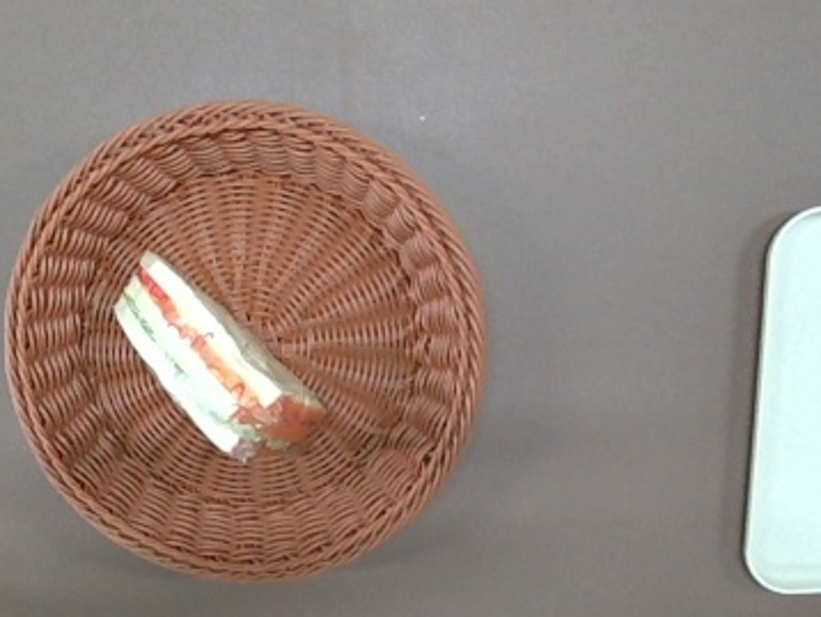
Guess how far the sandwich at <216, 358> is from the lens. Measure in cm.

About 49.5 centimetres

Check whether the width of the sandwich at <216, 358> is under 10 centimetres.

Yes

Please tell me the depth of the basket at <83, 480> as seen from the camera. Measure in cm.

About 57.2 centimetres

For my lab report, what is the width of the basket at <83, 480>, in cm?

About 29.1 centimetres

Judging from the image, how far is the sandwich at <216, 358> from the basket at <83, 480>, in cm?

About 14.2 centimetres

